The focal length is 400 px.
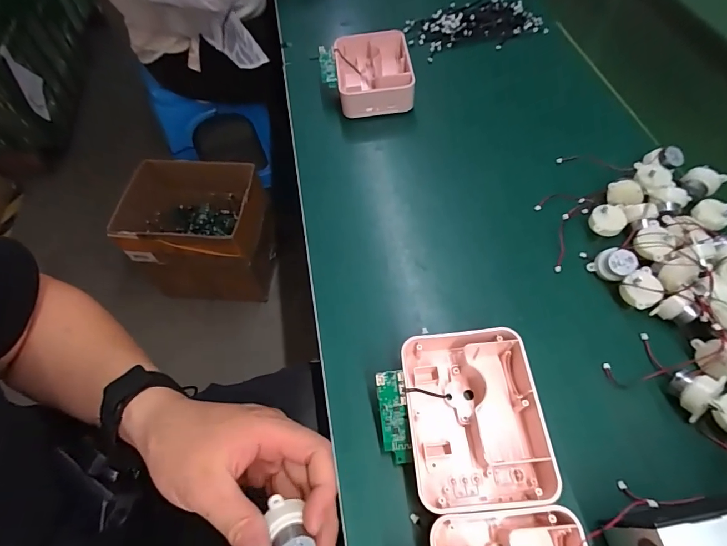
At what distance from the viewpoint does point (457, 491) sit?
1.026ft

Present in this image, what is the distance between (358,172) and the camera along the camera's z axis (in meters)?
0.50

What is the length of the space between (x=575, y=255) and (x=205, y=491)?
380 mm

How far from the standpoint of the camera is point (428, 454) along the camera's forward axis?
32.3cm

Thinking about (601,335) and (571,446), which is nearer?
(571,446)

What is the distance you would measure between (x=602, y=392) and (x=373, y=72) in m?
0.49

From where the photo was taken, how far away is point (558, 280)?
0.40m

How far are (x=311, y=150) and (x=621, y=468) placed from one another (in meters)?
0.46

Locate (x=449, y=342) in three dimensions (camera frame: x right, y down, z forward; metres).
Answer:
(0.077, 0.062, 0.359)

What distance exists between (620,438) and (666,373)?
0.07 m

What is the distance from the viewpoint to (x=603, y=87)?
0.54m

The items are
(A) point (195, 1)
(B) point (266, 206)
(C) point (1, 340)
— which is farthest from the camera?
(B) point (266, 206)

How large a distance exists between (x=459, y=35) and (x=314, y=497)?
0.64m

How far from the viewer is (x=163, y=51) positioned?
89.7 cm

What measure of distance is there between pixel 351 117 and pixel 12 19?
1.41m

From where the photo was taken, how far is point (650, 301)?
0.35m

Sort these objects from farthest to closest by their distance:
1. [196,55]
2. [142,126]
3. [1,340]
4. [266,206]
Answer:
[142,126]
[266,206]
[196,55]
[1,340]

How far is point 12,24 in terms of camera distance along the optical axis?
124.3cm

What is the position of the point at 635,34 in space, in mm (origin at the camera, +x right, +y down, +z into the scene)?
(704, -619, 1013)

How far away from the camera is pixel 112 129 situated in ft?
4.55

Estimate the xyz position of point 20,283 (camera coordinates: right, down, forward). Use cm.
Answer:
(-27.3, 0.8, 32.4)

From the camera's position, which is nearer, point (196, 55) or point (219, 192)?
point (196, 55)

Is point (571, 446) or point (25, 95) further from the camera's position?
point (25, 95)
